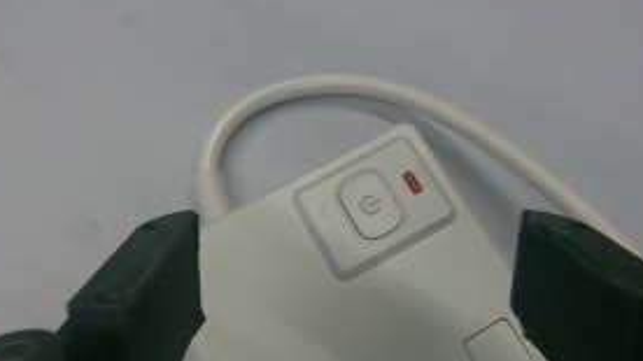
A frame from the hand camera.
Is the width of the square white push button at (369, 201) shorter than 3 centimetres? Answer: Yes
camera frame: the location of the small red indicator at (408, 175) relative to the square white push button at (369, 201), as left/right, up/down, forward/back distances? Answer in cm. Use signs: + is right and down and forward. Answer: (+1.1, -0.7, +0.2)
